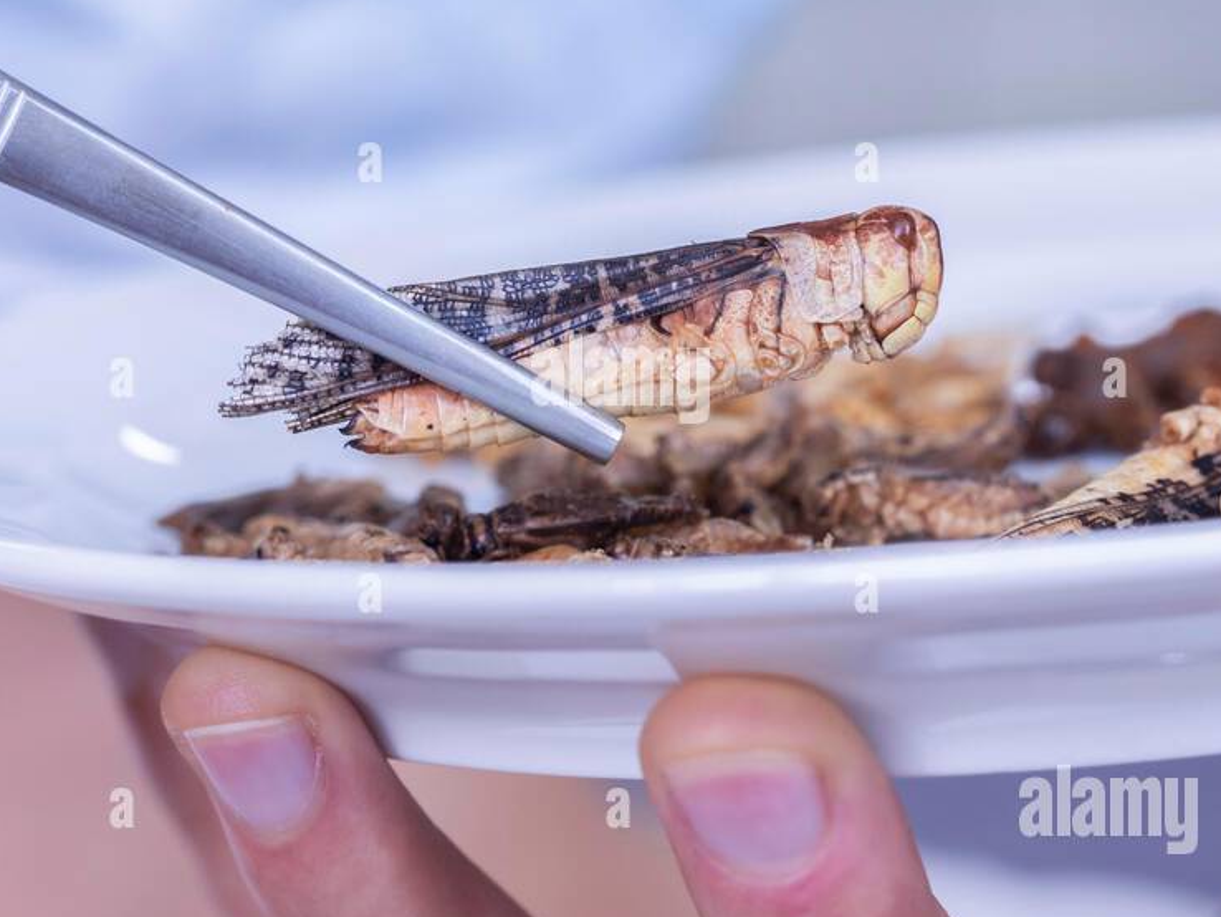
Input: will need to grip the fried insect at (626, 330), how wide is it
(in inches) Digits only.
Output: 0.5
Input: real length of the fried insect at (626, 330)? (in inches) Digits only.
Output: 2.2
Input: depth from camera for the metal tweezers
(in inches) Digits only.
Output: 7.5
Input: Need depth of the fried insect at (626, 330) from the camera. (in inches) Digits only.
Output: 7.9
